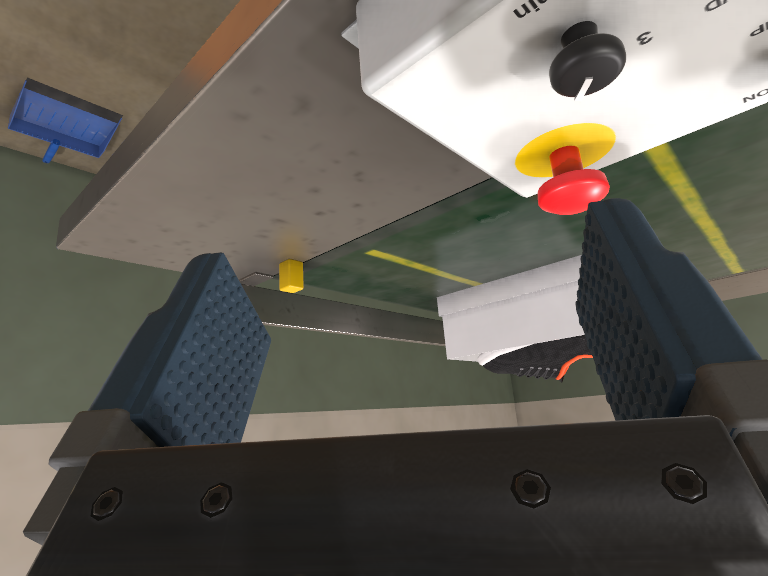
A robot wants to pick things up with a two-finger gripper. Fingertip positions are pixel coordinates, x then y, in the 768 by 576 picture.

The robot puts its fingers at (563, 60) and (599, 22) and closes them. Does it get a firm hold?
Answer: No

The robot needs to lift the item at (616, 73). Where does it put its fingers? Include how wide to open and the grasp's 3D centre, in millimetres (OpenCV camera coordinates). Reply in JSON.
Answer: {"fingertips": [[520, 68], [648, 13]], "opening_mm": 52, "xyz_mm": [85, -106, 198]}

